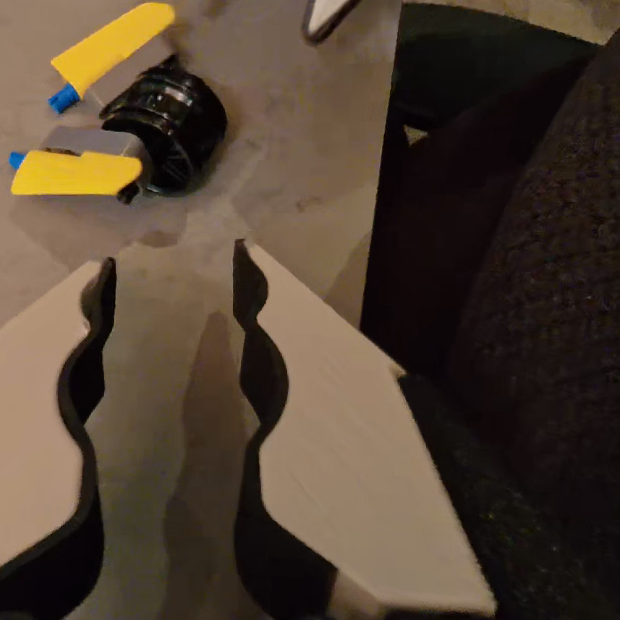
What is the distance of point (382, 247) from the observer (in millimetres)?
211

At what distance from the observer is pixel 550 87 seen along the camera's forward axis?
247 mm

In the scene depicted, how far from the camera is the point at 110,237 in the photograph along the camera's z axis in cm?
16.0

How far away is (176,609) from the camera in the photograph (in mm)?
138

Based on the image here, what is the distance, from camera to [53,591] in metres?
0.064

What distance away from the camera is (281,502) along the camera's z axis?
0.074 metres

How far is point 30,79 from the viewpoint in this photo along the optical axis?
0.165 meters

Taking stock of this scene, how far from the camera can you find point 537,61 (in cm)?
38.2

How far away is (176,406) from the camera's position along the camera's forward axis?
0.153 m

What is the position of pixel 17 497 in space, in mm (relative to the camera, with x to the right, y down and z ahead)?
(-38, 24, 66)
